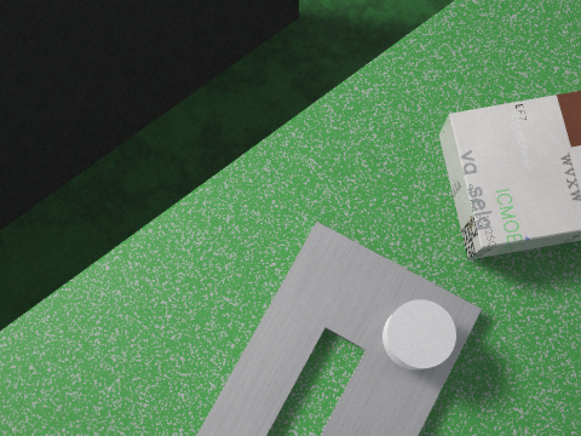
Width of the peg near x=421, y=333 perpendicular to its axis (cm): 4 cm
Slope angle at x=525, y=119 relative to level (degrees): 0°
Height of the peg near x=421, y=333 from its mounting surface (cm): 3 cm
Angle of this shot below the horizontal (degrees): 76°
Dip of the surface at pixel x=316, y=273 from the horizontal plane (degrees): 0°
